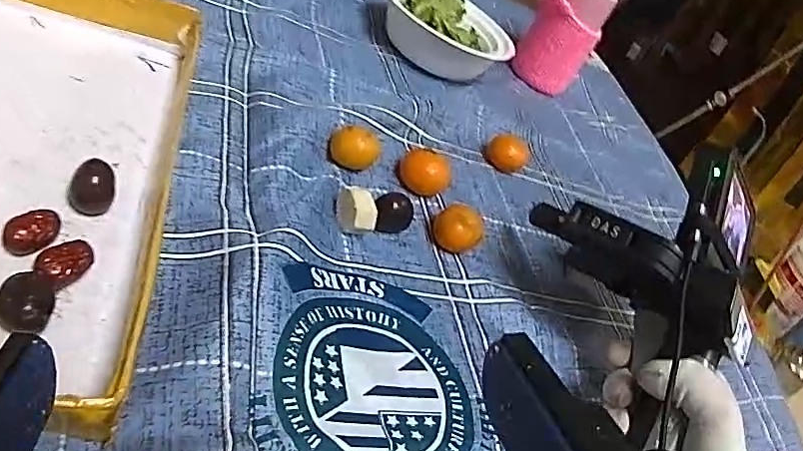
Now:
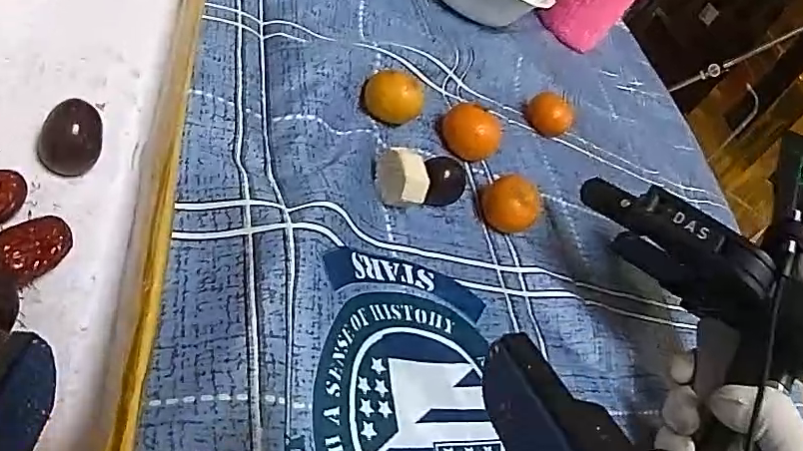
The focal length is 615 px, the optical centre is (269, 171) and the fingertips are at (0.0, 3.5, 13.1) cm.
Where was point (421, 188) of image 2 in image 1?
[371, 217]
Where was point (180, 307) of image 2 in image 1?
[174, 305]
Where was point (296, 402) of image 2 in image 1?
[259, 370]
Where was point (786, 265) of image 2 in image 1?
[693, 252]
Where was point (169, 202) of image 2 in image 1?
[159, 231]
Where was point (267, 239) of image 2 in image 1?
[238, 255]
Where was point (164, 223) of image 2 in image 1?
[155, 239]
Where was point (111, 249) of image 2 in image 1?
[122, 265]
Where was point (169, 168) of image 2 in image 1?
[160, 203]
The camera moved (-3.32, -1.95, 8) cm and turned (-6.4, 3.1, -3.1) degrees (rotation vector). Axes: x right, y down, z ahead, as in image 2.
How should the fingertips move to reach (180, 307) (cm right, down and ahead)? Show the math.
In image 1: (174, 305)
Lens distortion: small
Without the rotation = (174, 305) rotated by (6.4, -3.1, 3.1) degrees = (136, 229)
Disparity in y = 229 - 307 = -78 px
Pixels from centre = 229 - 171 = 58 px
Depth = (focal length * move down - pixels from centre * move ahead) / disparity = (615 * (-1.95) - 58 * 8) / (-78) = (-1199.25 - 464) / (-78) = -1663.25 / (-78) = 21.3 cm
Right of the camera ~ -3.2 cm
Down from the camera ~ 4.9 cm
Offset = (right, down, depth) - fingertips = (-3.2, 4.9, 21.3) - (0.0, 3.5, 13.1) = (-3.2, 1.4, 8.2) cm
Between the fingers? no
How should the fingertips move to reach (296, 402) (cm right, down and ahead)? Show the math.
In image 1: (259, 370)
Lens distortion: small
Without the rotation = (259, 370) rotated by (6.4, -3.1, 3.1) degrees = (218, 295)
Disparity in y = 295 - 402 = -107 px
Pixels from centre = 295 - 171 = 124 px
Depth = (focal length * move down - pixels from centre * move ahead) / disparity = (615 * (-1.95) - 124 * 8) / (-107) = (-1199.25 - 992) / (-107) = -2191.25 / (-107) = 20.5 cm
Right of the camera ~ 0.9 cm
Down from the camera ~ 8.1 cm
Offset = (right, down, depth) - fingertips = (0.9, 8.1, 20.5) - (0.0, 3.5, 13.1) = (0.9, 4.6, 7.4) cm
Between the fingers? no
